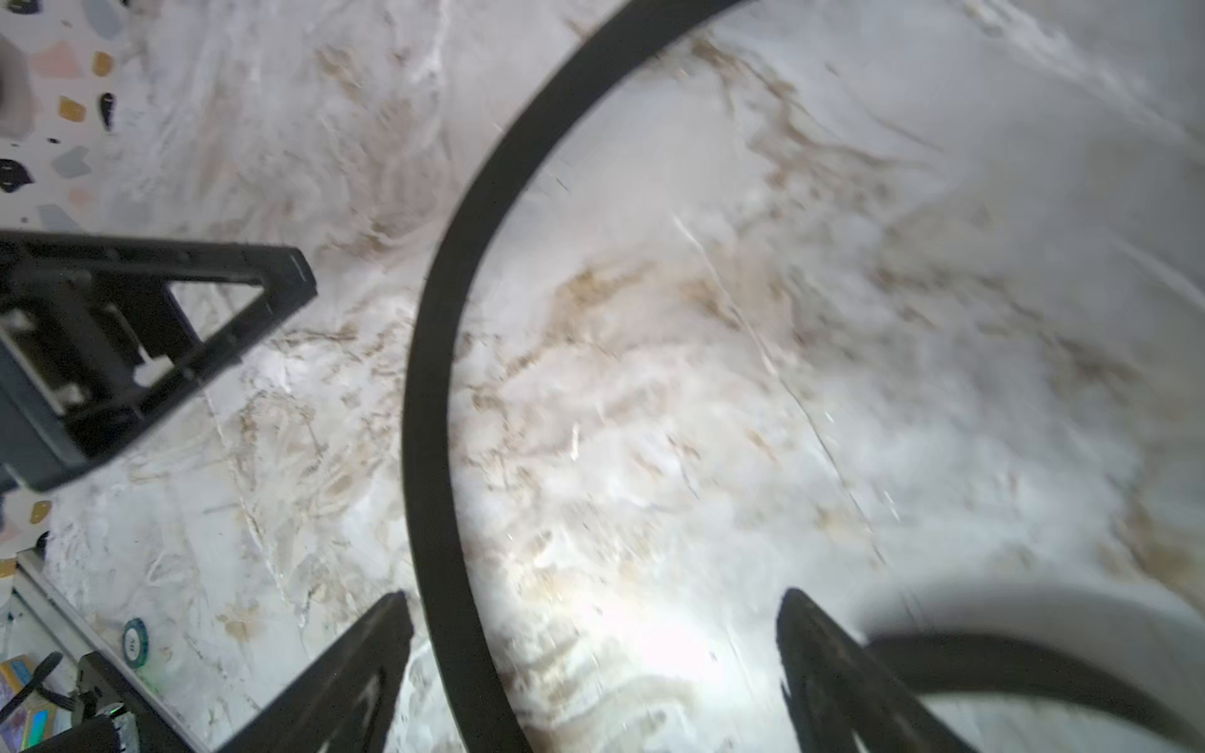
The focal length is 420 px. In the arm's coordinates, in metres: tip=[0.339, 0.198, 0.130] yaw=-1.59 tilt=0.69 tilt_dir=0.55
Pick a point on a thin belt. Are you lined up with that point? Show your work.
Thin belt: pixel (426, 391)
Going straight down, the gripper lands at: (693, 516)
Offset right in the image ~ -0.153 m
Offset up in the image ~ 0.056 m
Image right, in the arm's axes = (cos(yaw), sin(yaw)) = (cos(-1.59), sin(-1.59)) = (-0.019, -1.000)
Image up, in the arm's axes = (-sin(yaw), cos(yaw)) = (1.000, -0.019)
Move = offset right * image right + offset up * image up = -0.153 * (-0.019, -1.000) + 0.056 * (1.000, -0.019) = (0.059, 0.152) m
Target = tip + move = (0.339, 0.198) + (0.059, 0.152) = (0.398, 0.350) m
Distance to move = sqrt(0.059**2 + 0.152**2) = 0.163 m
Lined up (within 0.02 m)? 0.163 >= 0.02, so no
